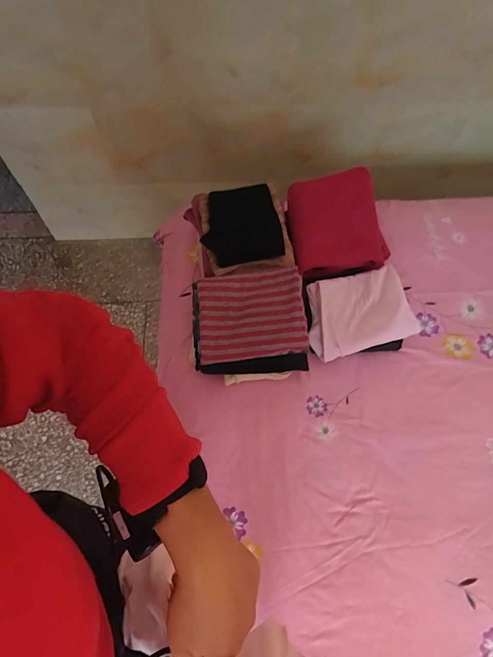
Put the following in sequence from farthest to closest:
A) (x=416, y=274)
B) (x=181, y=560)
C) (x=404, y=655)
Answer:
(x=416, y=274)
(x=404, y=655)
(x=181, y=560)

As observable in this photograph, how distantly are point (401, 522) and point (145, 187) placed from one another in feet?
3.890

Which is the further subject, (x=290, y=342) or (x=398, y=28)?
(x=398, y=28)

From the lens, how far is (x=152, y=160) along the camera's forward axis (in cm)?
115.8

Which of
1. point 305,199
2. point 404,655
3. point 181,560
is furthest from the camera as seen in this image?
point 305,199

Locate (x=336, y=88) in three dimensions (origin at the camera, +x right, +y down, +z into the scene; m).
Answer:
(0.239, -0.636, 0.984)

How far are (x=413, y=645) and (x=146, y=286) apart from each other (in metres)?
1.277

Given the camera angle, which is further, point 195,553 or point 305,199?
point 305,199

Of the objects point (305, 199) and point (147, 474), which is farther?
point (305, 199)

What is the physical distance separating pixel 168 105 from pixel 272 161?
345mm

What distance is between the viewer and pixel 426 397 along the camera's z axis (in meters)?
0.780

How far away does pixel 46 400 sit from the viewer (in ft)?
0.945

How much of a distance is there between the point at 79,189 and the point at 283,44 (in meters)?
0.771

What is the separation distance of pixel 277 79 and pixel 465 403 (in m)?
0.902

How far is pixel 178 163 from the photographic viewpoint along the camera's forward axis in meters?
1.167

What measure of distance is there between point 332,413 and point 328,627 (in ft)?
1.187

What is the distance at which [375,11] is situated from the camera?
0.845 metres

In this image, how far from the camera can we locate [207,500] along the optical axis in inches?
12.25

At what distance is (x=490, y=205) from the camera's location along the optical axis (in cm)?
96.3

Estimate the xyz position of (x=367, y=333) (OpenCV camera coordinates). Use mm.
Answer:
(255, 11, 780)

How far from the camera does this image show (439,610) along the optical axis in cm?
63.7

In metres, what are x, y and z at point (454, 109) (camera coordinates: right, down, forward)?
(0.607, -0.642, 1.086)

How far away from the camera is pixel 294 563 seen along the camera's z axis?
659 millimetres
